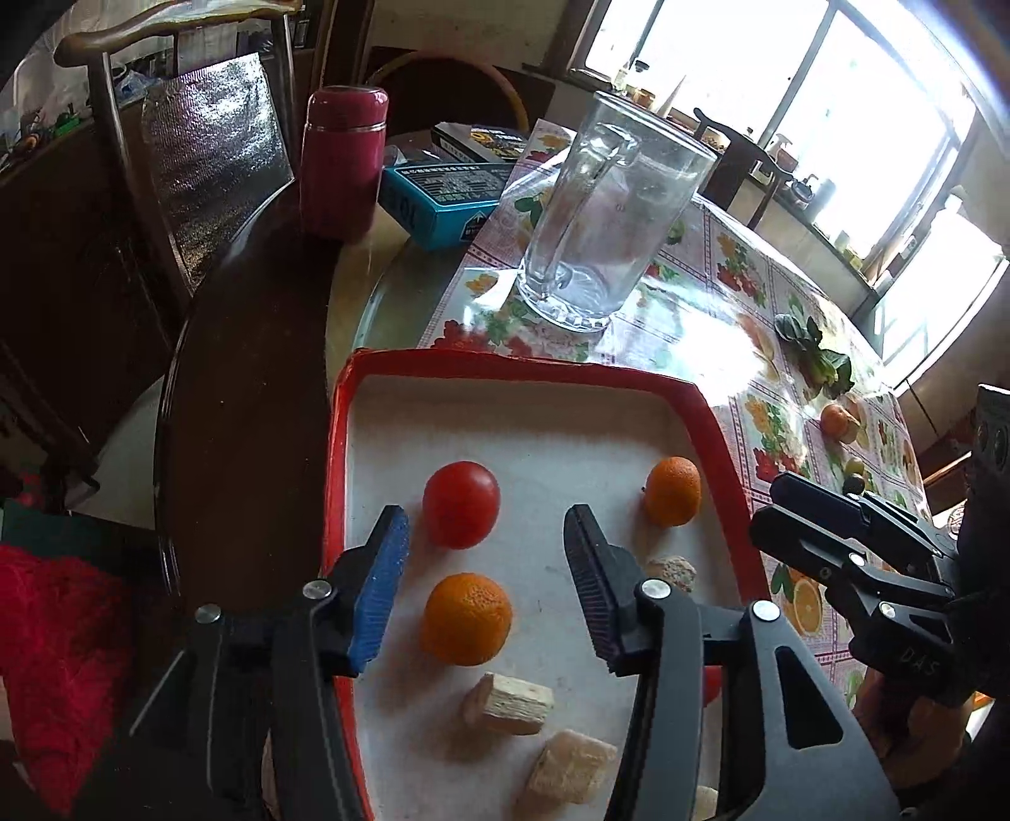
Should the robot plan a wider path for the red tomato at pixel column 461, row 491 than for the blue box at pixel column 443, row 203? no
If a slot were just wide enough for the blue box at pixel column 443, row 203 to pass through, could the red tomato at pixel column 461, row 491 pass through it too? yes
